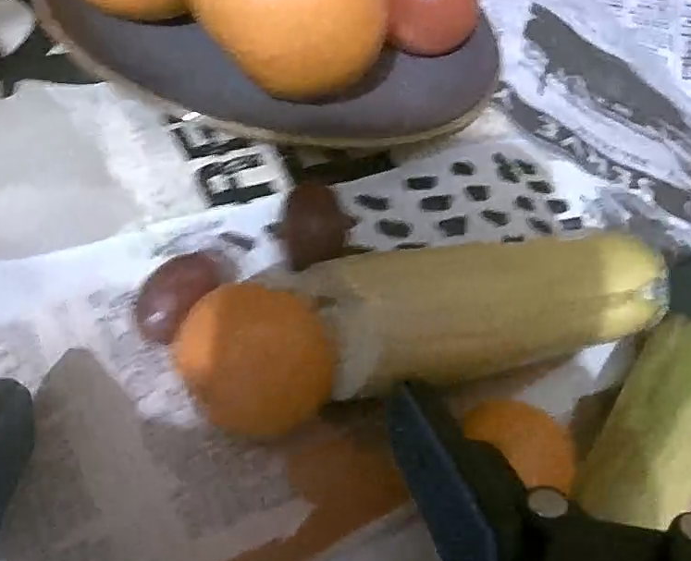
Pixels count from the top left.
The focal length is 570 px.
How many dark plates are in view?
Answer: One
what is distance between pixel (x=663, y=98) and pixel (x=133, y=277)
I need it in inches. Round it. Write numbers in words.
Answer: thirteen inches
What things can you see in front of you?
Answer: Orange round fruits, dark reddish round items, long yellowish-green vegetables, a dark plate, printed paper
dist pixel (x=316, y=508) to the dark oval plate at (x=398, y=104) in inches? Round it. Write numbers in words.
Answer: six inches
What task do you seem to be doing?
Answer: Probably picking up produce and putting it on the plate
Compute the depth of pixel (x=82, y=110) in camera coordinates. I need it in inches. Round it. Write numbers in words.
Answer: seven inches
